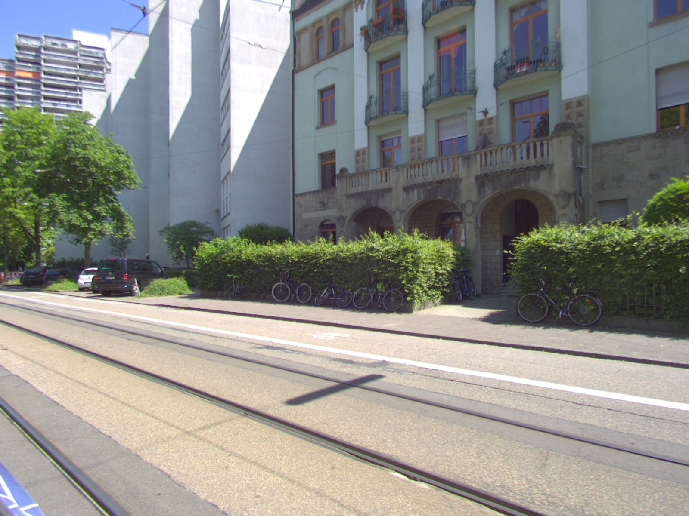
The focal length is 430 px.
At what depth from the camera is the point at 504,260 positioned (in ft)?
54.5

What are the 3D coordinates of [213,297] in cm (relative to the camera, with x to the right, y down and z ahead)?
(-586, 173, 1911)

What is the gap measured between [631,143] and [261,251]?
13338 millimetres

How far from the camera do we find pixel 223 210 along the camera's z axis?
32536 millimetres

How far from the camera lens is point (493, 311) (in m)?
11.8

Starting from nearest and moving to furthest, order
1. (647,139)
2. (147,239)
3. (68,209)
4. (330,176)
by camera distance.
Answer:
(647,139) → (330,176) → (68,209) → (147,239)

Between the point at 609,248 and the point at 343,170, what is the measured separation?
12300 mm

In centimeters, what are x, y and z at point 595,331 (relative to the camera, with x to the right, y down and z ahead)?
(494, 141, 859)

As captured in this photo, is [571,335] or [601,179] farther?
[601,179]

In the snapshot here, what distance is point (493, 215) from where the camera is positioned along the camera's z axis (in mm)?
16444

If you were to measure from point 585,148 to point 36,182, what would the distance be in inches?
1432

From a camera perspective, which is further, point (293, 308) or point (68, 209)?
point (68, 209)

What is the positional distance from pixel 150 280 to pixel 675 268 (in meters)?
21.7

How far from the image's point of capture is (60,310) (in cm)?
1476

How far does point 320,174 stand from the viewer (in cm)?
2355

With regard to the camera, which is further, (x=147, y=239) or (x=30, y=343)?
(x=147, y=239)

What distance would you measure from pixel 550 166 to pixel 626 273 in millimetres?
5645

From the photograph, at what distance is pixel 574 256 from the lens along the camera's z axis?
31.7 ft

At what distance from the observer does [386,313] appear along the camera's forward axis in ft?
40.0

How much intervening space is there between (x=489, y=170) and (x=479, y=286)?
13.0 ft

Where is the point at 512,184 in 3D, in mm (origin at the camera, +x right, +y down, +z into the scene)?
(5592, -2370, 14428)

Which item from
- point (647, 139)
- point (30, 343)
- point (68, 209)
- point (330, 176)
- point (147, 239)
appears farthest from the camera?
point (147, 239)

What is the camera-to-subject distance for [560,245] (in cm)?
987
